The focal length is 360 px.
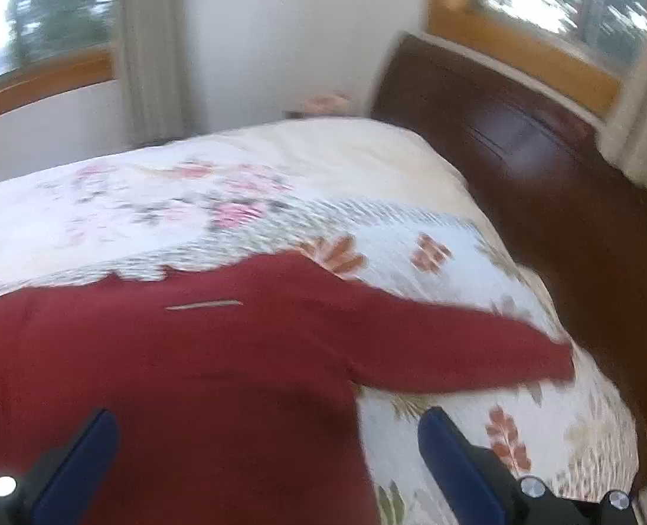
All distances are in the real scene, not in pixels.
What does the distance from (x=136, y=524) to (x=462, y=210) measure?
0.979 m

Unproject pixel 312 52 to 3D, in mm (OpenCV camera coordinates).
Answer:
(-19, -1188, 1800)

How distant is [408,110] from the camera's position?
55.10 inches

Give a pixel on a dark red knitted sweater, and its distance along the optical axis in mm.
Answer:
[177,396], 315 mm

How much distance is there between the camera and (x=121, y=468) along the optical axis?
24.9 centimetres

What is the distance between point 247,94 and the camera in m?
1.843

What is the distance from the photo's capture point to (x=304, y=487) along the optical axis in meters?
0.290

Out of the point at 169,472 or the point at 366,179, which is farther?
the point at 366,179

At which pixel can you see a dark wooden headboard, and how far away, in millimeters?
(532,161), 922 millimeters

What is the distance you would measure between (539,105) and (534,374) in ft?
2.798

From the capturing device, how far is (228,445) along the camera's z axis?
0.972ft

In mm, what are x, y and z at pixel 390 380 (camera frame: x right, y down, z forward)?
(89, 147, 442)

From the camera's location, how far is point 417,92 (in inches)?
53.34

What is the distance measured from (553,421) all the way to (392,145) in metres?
0.939

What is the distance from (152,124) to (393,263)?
1616 millimetres

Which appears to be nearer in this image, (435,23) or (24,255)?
(24,255)

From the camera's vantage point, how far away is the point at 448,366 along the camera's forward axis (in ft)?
1.507

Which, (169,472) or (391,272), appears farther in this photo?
(391,272)

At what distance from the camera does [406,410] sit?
0.431 m
